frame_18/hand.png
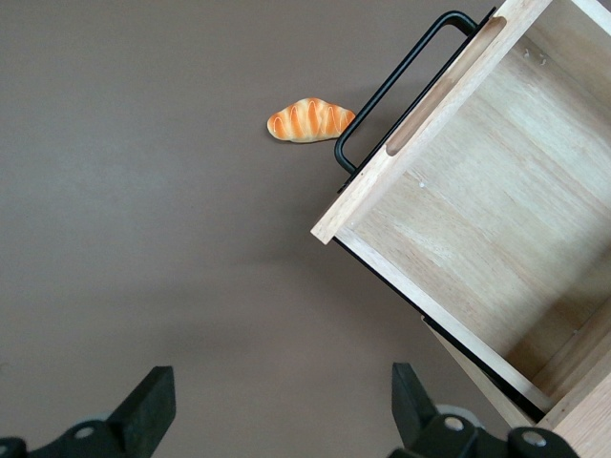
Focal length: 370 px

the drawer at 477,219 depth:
37.7 cm.
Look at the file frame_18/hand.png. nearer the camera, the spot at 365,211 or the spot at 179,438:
The spot at 365,211.
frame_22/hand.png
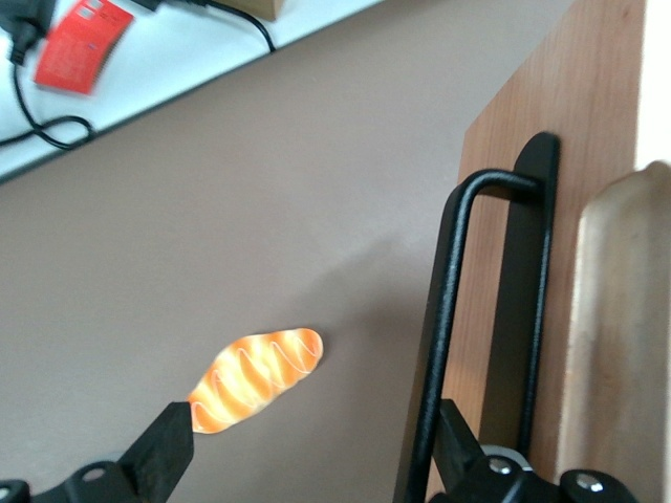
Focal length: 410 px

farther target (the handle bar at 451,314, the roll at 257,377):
The roll.
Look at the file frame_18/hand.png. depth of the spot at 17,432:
64.4 cm.
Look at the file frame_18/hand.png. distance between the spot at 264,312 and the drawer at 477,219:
36.9 cm.
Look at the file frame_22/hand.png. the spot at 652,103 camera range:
12.1 cm.
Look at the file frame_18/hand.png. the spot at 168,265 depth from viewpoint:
61.0 cm.
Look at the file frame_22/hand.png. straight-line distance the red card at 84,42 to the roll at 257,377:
35.4 cm.
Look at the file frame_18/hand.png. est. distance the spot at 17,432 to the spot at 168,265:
40.3 cm.
